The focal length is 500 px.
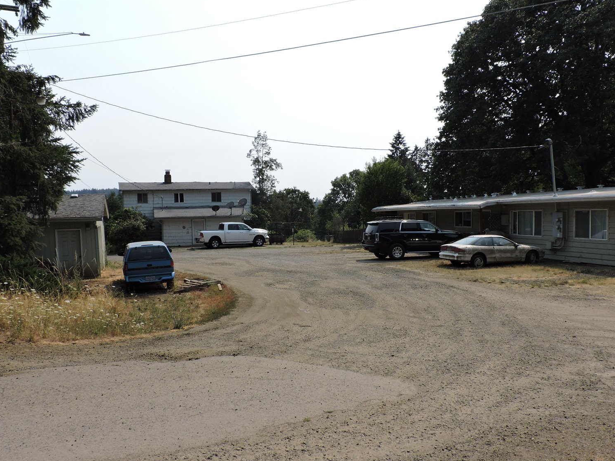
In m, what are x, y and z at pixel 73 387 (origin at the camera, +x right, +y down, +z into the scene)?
(-2.67, 1.79, 5.67)

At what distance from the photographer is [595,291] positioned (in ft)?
47.0

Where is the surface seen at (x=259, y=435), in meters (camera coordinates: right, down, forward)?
(-0.44, 1.89, 4.58)

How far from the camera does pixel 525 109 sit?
36838 millimetres

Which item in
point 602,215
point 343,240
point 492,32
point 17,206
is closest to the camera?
point 17,206

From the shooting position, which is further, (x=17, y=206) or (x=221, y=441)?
(x=17, y=206)

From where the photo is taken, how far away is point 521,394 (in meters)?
5.84

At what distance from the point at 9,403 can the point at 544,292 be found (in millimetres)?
13473

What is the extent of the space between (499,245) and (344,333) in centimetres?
1432

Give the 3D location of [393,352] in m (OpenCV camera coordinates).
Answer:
(1.33, 1.91, 7.79)

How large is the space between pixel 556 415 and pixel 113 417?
448 centimetres

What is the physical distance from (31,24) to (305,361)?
1549 cm

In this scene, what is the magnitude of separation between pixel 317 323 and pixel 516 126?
32.6m

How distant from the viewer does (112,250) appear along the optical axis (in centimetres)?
4139

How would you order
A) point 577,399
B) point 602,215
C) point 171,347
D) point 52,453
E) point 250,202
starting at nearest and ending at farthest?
point 52,453
point 577,399
point 171,347
point 602,215
point 250,202

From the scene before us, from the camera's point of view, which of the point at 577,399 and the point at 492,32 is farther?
the point at 492,32

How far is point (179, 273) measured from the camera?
20.9 meters

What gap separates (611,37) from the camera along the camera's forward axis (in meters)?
30.7

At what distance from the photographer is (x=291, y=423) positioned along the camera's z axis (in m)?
4.86

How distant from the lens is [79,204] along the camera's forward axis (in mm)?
22486

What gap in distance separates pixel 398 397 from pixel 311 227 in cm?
6867

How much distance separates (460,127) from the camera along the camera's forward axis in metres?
38.8

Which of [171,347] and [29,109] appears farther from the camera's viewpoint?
[29,109]
